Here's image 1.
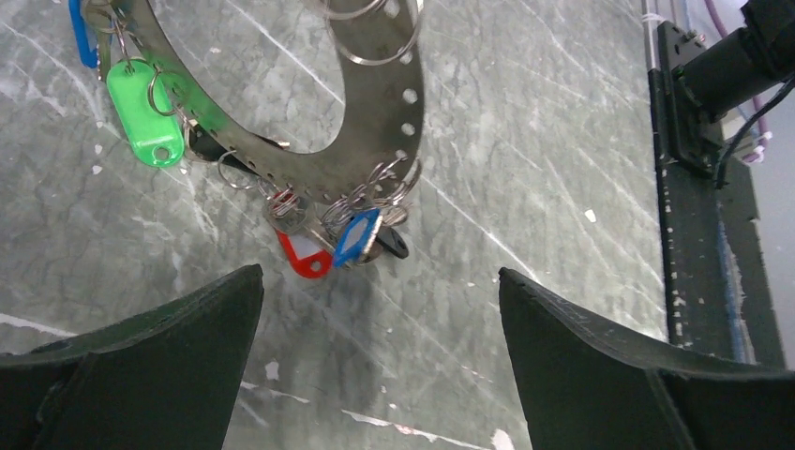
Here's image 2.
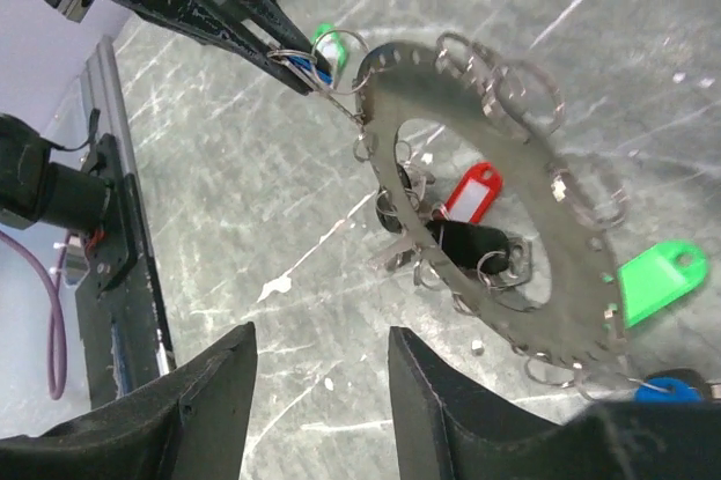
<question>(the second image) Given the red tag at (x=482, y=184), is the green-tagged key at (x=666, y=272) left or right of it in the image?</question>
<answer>Right.</answer>
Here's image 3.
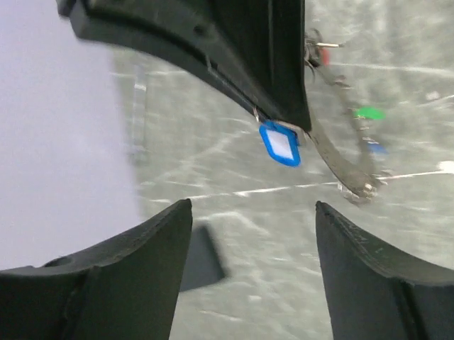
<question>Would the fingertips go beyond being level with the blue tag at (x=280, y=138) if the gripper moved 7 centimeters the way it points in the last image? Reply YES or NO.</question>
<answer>YES.</answer>
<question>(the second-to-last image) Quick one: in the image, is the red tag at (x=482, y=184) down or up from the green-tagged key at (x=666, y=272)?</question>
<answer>Up.</answer>
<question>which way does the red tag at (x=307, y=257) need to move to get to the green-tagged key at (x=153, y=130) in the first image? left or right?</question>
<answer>Left.</answer>
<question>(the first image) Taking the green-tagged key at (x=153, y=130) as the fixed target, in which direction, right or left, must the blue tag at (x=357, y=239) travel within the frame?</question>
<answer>Left.</answer>
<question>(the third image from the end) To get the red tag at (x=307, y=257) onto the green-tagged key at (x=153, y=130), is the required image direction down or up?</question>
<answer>Up.</answer>
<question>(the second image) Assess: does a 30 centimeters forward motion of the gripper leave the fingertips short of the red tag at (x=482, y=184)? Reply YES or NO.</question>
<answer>NO.</answer>
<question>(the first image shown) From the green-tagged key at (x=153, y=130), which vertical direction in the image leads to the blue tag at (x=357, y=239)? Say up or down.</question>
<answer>Down.</answer>
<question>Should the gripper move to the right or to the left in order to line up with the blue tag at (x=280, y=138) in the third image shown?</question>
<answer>Right.</answer>
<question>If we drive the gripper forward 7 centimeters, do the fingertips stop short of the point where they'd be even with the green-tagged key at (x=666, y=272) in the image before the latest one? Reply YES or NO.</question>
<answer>NO.</answer>
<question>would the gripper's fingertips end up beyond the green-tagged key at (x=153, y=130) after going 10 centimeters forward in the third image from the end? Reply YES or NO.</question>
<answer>YES.</answer>
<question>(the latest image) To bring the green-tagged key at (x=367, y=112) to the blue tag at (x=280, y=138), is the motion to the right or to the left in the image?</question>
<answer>Left.</answer>
